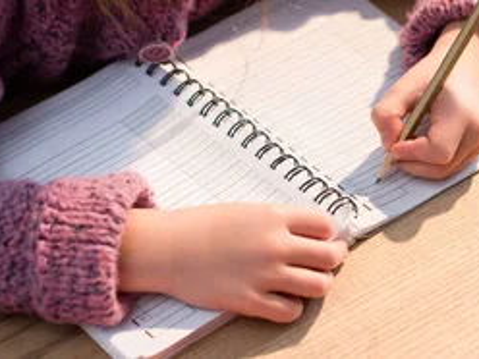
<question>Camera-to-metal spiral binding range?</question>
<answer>From the lens, the metal spiral binding is about 899mm away.</answer>
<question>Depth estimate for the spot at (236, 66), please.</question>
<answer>The spot at (236, 66) is at a depth of 952mm.</answer>
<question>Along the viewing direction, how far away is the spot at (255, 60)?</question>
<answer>The spot at (255, 60) appears at a camera distance of 960mm.</answer>
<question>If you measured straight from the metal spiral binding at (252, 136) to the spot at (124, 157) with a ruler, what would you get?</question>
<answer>Straight-line distance, the metal spiral binding at (252, 136) to the spot at (124, 157): 68mm.</answer>
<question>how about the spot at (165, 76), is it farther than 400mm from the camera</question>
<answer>yep</answer>
